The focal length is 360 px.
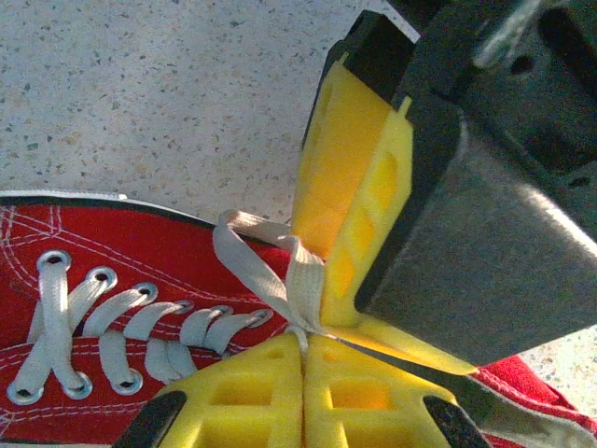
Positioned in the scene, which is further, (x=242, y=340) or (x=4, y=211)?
(x=4, y=211)

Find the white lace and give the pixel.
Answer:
[301, 281]

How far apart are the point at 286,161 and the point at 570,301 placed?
0.436 ft

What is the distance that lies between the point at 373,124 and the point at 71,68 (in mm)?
149

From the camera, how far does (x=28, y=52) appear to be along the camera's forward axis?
167mm

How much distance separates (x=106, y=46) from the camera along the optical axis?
17.3 cm

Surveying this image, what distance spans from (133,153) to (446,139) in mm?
153

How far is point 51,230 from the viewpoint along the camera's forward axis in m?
0.125

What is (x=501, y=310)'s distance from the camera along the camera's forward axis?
67 millimetres

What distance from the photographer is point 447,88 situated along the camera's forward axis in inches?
2.05

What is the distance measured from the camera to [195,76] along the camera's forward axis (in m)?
0.177

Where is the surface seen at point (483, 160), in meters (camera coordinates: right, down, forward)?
(0.025, -0.009, 0.049)

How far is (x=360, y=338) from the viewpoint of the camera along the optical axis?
70 millimetres

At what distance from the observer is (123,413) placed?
0.117 meters

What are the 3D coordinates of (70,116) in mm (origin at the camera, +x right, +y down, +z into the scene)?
(-105, -49, 166)

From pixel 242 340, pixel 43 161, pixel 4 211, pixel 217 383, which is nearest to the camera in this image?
pixel 217 383

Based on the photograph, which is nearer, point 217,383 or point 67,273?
point 217,383

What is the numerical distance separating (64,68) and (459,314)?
19.4 cm
